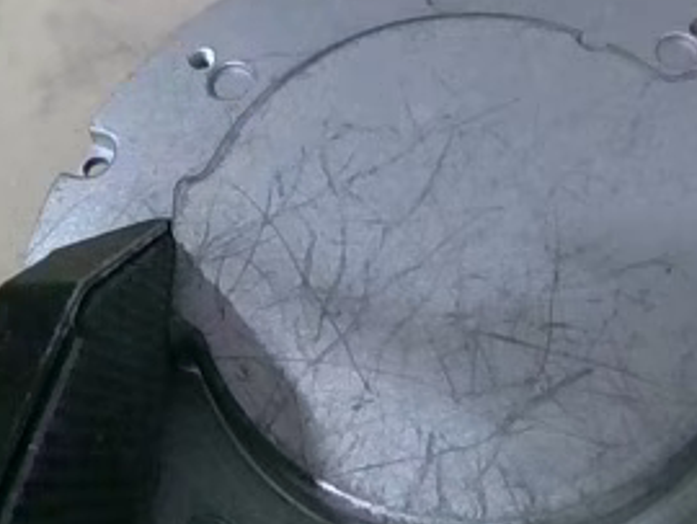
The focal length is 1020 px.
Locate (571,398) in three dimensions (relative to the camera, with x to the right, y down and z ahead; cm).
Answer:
(2.0, 1.2, 9.0)

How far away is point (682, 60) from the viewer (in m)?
0.108

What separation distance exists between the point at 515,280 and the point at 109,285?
0.037m

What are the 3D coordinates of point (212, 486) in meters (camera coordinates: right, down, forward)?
(-0.012, 0.020, 0.093)

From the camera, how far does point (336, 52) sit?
0.355ft

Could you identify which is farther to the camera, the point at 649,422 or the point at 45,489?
the point at 649,422

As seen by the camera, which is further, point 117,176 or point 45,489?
point 117,176

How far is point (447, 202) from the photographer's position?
9.9 cm

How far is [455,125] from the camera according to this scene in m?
0.103

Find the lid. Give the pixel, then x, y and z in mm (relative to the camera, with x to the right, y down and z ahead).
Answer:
(489, 298), at (13, 3, 95)

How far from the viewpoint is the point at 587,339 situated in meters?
0.092

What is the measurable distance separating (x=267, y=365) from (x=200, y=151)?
2.5 cm

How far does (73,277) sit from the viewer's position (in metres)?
0.083

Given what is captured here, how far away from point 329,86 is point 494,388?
0.120ft

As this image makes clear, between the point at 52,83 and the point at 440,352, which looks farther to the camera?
the point at 52,83

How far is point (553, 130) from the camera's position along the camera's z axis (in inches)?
4.01

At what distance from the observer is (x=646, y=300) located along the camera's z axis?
0.093m
